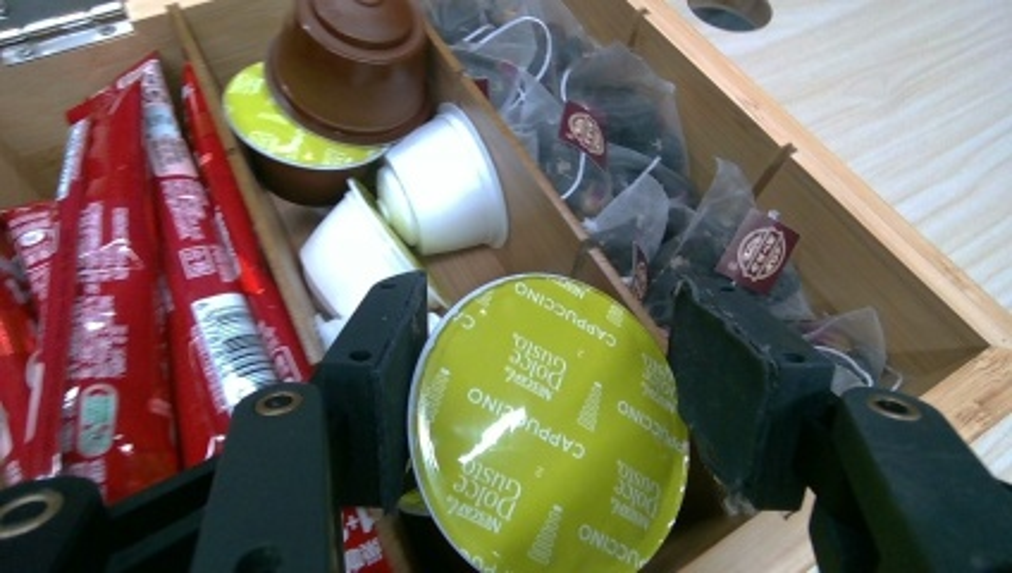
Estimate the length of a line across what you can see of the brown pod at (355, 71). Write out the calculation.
True size ≈ 4.8 cm
Edges: (268, 71), (426, 71)
Size in pixels = 426 - 268 = 158 px
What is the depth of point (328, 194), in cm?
17.1
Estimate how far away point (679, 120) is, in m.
0.17
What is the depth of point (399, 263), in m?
0.15
